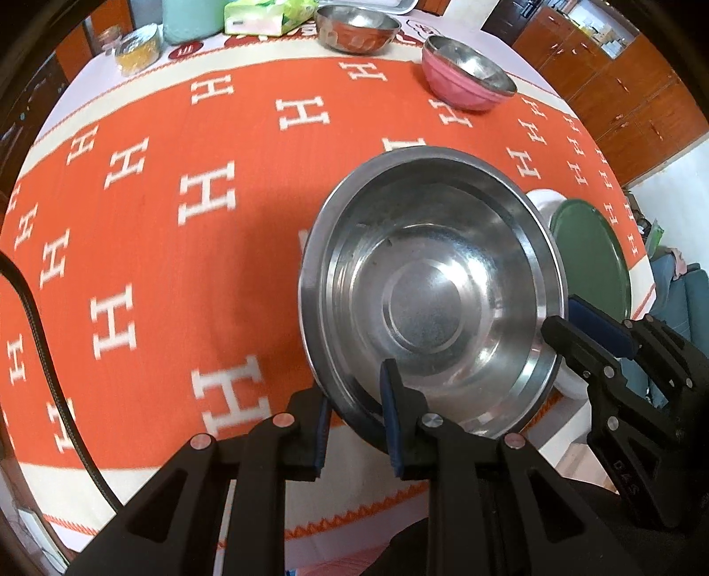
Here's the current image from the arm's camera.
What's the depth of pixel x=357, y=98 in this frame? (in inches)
8.8 inches
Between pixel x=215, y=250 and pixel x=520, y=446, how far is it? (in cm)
19.2 centimeters
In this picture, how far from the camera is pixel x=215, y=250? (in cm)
16.6 centimeters
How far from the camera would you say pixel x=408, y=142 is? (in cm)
22.1 centimeters
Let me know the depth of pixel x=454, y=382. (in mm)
153 millimeters
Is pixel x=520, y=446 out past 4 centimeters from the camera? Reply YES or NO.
YES
